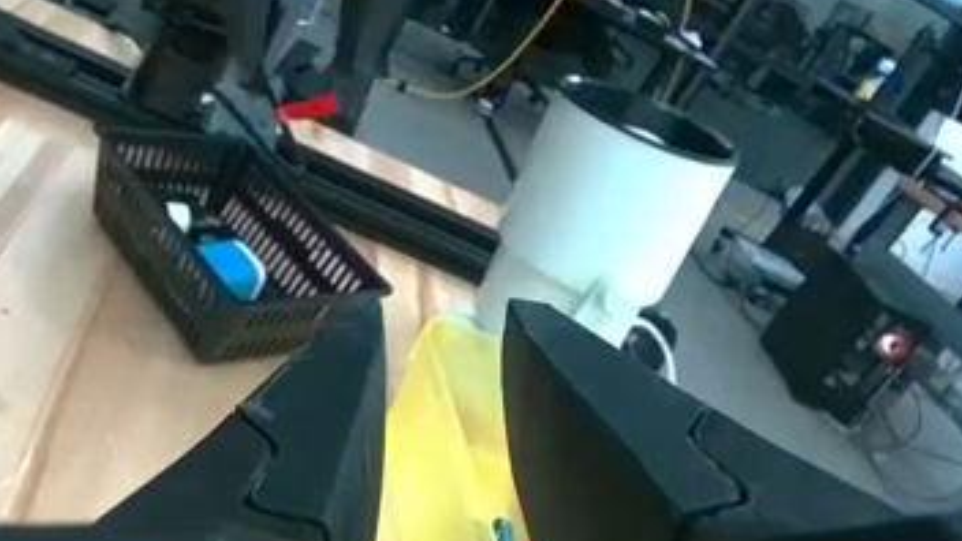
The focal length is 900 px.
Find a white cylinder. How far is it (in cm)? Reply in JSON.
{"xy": [627, 173], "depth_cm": 46.4}
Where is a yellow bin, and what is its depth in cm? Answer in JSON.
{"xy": [449, 476], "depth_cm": 37.0}
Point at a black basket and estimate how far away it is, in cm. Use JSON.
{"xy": [135, 187], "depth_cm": 46.1}
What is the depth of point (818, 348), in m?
3.094
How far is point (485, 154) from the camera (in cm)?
362.2
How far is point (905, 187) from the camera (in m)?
3.333
